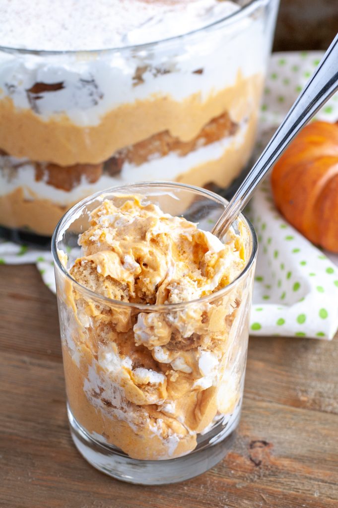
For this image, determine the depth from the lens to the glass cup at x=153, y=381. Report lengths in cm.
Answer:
36.8
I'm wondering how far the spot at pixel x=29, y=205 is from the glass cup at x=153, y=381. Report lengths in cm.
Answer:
19.4
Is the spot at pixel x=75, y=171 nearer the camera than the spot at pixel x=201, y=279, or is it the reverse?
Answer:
spot at pixel x=201, y=279
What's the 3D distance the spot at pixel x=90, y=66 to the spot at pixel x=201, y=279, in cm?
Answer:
14.9
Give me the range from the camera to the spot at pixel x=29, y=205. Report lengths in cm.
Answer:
52.9
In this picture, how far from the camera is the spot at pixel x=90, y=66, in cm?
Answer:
46.5
